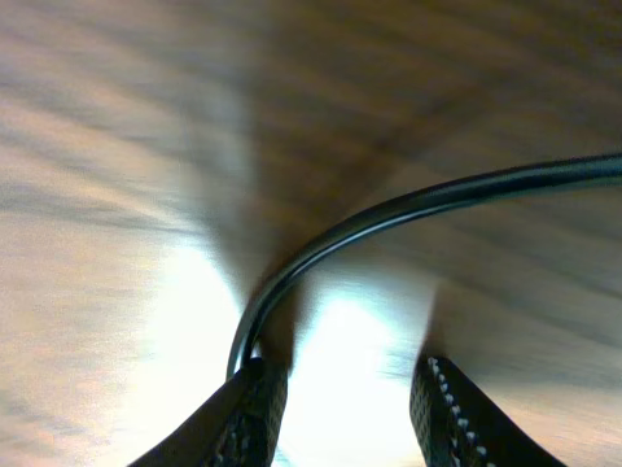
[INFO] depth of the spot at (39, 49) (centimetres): 7.2
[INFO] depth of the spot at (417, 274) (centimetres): 8.1
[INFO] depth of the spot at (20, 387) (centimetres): 11.1
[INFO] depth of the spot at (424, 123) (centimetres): 6.8
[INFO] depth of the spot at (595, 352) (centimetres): 8.4
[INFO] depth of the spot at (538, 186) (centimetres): 6.9
